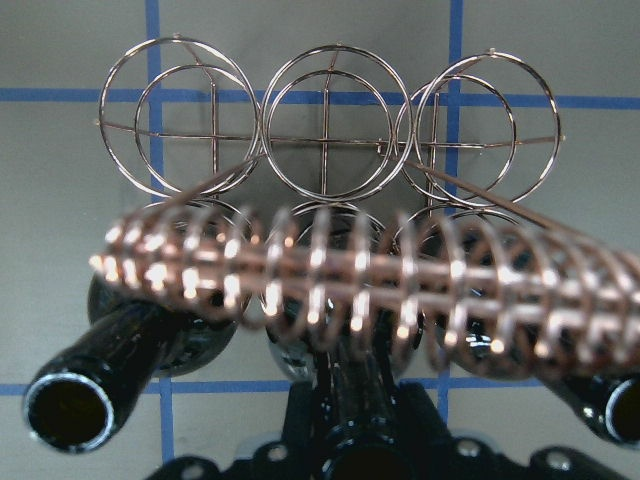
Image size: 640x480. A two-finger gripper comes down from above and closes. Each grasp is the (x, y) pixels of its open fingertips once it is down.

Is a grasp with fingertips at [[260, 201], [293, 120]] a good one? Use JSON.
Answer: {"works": true}

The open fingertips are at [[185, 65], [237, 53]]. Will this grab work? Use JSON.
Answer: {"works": false, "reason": "off_balance"}

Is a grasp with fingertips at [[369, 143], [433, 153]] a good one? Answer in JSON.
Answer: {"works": true}

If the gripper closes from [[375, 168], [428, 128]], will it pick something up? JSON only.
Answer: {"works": false, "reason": "finger_hits_object"}

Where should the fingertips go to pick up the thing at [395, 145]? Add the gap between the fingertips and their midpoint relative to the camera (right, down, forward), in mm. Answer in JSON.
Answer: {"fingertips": [[371, 140], [437, 144]], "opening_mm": 50, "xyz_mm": [59, -71, 348]}

